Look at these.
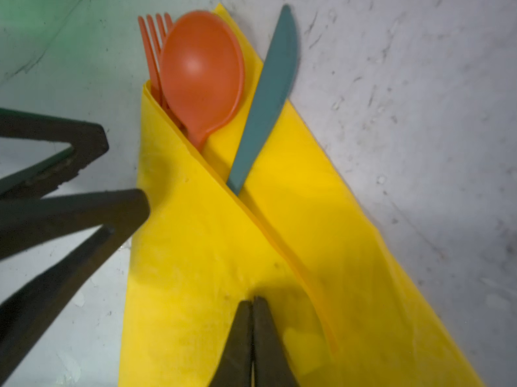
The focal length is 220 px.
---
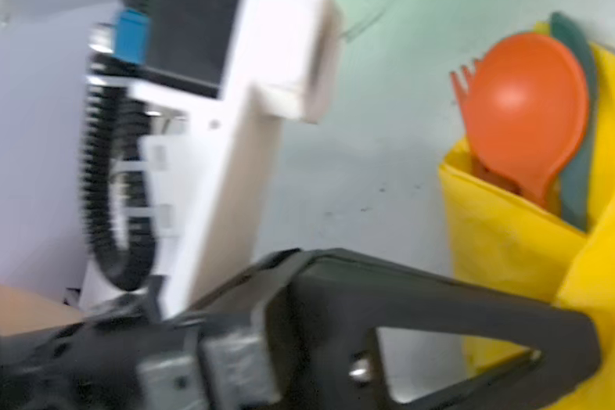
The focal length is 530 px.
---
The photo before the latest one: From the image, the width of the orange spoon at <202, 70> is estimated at 39 mm.
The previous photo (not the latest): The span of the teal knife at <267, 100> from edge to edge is 13 mm.
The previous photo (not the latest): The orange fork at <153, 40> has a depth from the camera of 115 mm.
